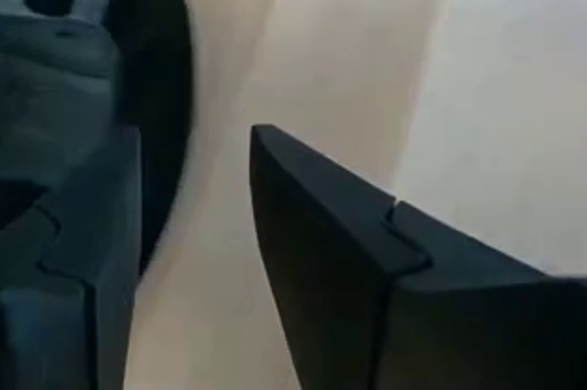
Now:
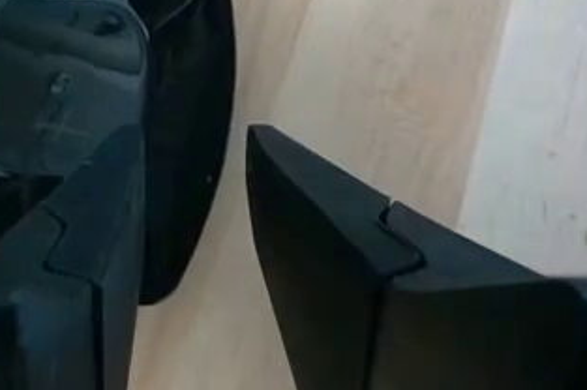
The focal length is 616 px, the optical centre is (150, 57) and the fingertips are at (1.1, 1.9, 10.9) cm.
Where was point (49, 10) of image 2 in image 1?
[27, 28]
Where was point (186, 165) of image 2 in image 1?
[154, 167]
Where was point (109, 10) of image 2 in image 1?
[83, 30]
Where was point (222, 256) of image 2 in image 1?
[185, 249]
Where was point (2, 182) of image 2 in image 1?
out of view
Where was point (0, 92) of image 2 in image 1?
out of view
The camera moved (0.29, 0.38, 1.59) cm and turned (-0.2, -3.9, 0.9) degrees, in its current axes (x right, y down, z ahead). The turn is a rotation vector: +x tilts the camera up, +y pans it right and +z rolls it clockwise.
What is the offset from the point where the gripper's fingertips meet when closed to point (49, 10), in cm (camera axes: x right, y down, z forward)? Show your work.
Same point in image 1: (27, 28)
Lens distortion: small
Without the rotation = (27, 28) rotated by (0.2, 3.9, -0.9) degrees = (70, 28)
Shift in x = 70 - 49 = 21 px
Pixels from centre = 70 - 150 = -80 px
Depth = (focal length * move right - pixels from centre * move ahead) / shift = (616 * 0.29 - (-80) * 1.59) / 21 = (178.64 - (-127.2)) / 21 = 305.84 / 21 = 14.6 cm
Right of the camera = (x - centre x) * depth / focal length = (49 - 150) * 14.6 / 616 = -2.4 cm
Down from the camera = (y - centre y) * depth / focal length = (10 - 57) * 14.6 / 616 = -1.1 cm
Offset = (right, down, depth) - fingertips = (-2.4, -1.1, 14.6) - (1.1, 1.9, 10.9) = (-3.5, -3.0, 3.7) cm
Between the fingers? no
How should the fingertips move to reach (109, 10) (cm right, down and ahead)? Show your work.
Same point in image 1: (83, 30)
Lens distortion: small
Without the rotation = (83, 30) rotated by (0.2, 3.9, -0.9) degrees = (125, 29)
Shift in y = 29 - 10 = 19 px
Pixels from centre = 29 - 57 = -28 px
Depth = (focal length * move down - pixels from centre * move ahead) / shift = (616 * 0.38 - (-28) * 1.59) / 19 = (234.08 - (-44.52)) / 19 = 278.6 / 19 = 14.7 cm
Right of the camera = (x - centre x) * depth / focal length = (109 - 150) * 14.7 / 616 = -1.0 cm
Down from the camera = (y - centre y) * depth / focal length = (10 - 57) * 14.7 / 616 = -1.1 cm
Offset = (right, down, depth) - fingertips = (-1.0, -1.1, 14.7) - (1.1, 1.9, 10.9) = (-2.1, -3.0, 3.8) cm
Between the fingers? no
